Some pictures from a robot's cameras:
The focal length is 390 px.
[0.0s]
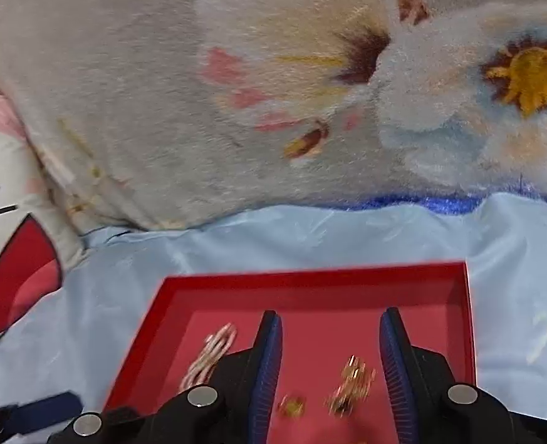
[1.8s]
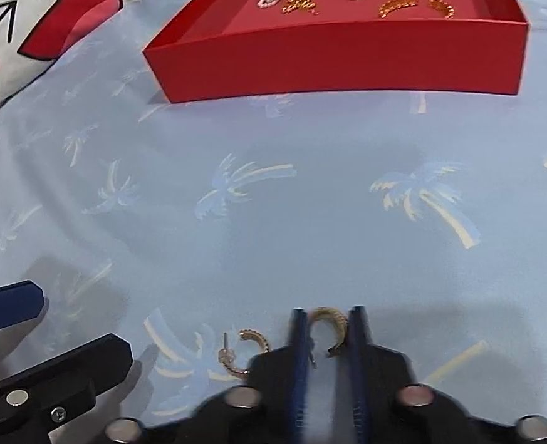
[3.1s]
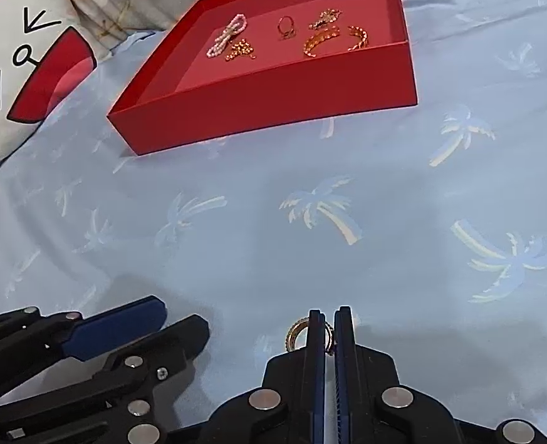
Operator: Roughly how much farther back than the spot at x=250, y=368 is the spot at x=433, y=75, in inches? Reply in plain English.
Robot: That's about 3.7 inches.
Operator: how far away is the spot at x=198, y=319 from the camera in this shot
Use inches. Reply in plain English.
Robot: 6.6 inches from the camera.
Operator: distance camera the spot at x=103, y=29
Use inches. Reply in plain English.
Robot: Somewhere near 25.4 inches.
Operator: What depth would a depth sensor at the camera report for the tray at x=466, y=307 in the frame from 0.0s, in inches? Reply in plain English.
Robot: I'd estimate 8.2 inches.
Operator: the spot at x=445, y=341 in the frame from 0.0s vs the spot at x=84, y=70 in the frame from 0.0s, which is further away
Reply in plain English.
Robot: Looks like the spot at x=84, y=70 in the frame from 0.0s.
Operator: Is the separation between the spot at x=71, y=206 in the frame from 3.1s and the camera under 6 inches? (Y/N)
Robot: N.
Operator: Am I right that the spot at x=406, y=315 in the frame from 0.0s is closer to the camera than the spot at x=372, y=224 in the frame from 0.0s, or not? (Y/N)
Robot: Y.
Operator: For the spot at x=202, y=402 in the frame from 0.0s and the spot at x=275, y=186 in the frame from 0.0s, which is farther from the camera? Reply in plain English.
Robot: My answer is the spot at x=275, y=186 in the frame from 0.0s.
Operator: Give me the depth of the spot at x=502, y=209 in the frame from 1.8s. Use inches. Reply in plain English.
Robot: It's roughly 5.5 inches from the lens.
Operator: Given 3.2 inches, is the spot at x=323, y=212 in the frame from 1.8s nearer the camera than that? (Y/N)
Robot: N.
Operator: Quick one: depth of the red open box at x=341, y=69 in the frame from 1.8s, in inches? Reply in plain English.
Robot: Roughly 8.3 inches.
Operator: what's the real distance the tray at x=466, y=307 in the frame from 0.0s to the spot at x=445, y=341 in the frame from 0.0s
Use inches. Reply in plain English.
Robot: It comes to 1.6 inches.
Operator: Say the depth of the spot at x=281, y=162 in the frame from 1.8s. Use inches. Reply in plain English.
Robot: Estimated at 7.7 inches.
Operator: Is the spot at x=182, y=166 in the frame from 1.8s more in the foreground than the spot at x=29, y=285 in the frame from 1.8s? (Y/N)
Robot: N.
